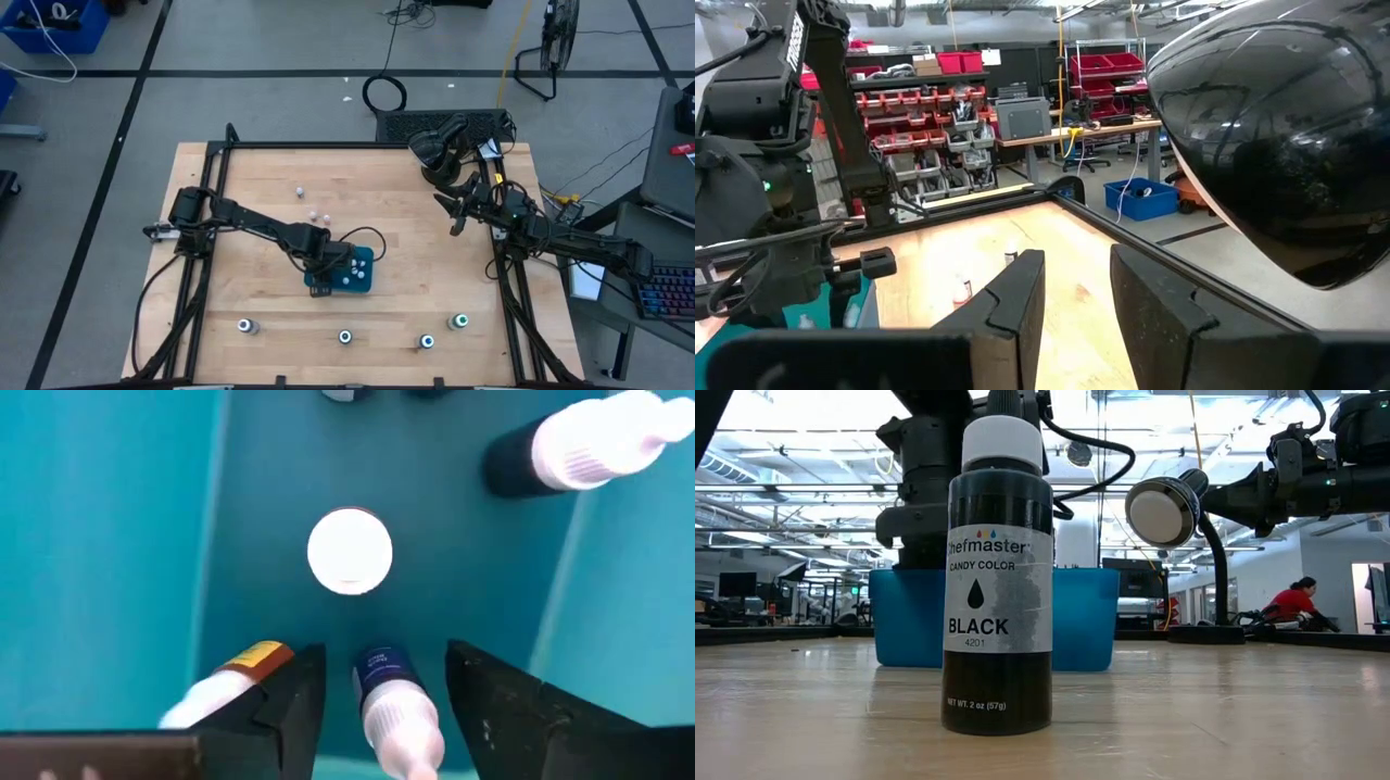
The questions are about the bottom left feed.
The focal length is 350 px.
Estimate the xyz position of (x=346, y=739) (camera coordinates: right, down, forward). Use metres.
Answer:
(-0.001, 0.051, 0.117)

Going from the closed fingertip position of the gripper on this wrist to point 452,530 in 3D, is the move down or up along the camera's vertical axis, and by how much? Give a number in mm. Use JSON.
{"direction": "up", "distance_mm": 36}

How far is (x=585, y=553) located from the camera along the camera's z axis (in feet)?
0.356

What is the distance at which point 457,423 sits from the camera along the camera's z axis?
0.099 metres

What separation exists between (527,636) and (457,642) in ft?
0.096

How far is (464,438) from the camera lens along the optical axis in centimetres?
9.9

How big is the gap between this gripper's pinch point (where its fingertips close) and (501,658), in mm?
40

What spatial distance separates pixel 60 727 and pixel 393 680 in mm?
109

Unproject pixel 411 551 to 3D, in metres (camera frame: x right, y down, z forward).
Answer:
(0.018, -0.011, 0.105)

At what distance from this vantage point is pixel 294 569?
104 mm

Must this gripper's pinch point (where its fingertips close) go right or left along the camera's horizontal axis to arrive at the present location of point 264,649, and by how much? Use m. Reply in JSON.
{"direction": "left", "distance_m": 0.035}

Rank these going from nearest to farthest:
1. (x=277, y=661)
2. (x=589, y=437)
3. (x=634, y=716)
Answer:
1. (x=589, y=437)
2. (x=277, y=661)
3. (x=634, y=716)

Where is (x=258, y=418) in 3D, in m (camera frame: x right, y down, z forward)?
(-0.025, -0.047, 0.096)

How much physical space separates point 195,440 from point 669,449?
138 mm

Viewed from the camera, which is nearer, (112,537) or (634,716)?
(112,537)

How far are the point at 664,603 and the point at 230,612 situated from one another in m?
0.139

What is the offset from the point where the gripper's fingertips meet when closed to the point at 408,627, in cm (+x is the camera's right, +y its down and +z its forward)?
(0.8, -0.7, 0.1)

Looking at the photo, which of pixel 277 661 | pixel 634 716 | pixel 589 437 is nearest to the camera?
pixel 589 437

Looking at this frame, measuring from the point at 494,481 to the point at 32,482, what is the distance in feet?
0.423

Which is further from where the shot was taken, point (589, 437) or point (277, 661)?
point (277, 661)

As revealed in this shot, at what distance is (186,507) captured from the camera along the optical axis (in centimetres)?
10.0

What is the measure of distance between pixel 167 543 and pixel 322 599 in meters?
0.048

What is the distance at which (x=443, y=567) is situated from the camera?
10.7cm

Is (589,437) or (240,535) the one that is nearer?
(589,437)

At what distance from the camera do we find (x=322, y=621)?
10.8 centimetres

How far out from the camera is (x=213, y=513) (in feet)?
0.330

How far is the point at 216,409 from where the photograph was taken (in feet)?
0.311
